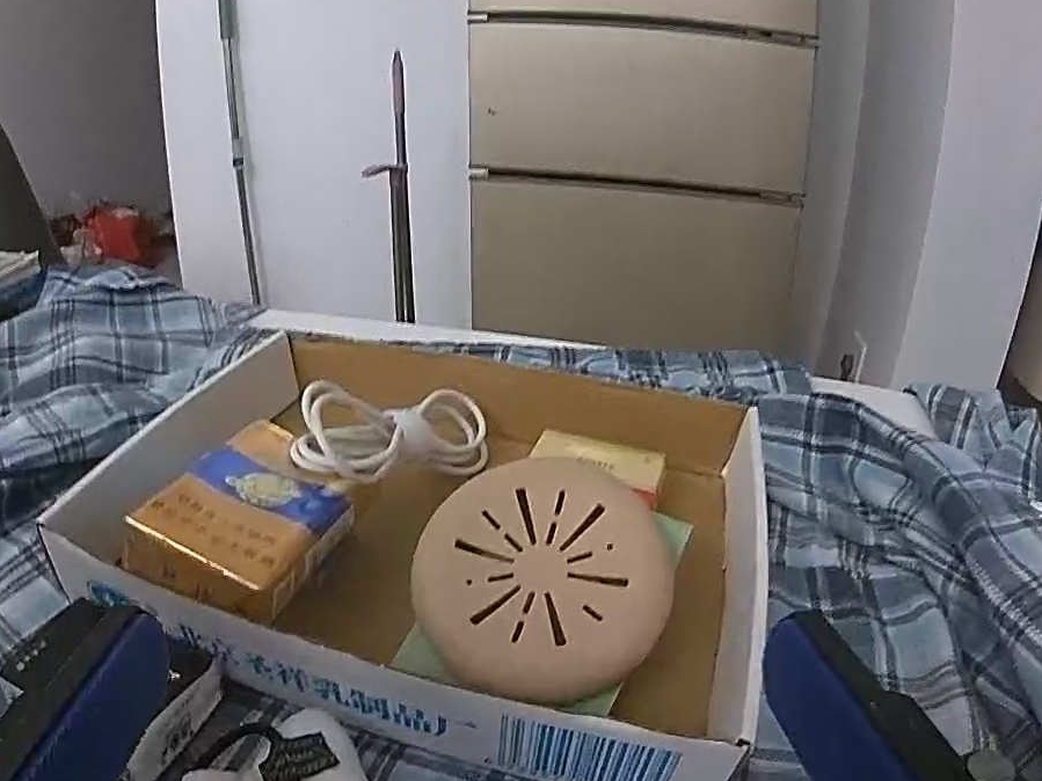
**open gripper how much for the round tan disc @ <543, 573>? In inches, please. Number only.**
3.1

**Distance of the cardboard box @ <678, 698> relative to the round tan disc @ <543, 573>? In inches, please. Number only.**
2.6

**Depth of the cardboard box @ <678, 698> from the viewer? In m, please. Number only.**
0.214

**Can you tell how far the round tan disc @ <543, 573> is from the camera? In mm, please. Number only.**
214

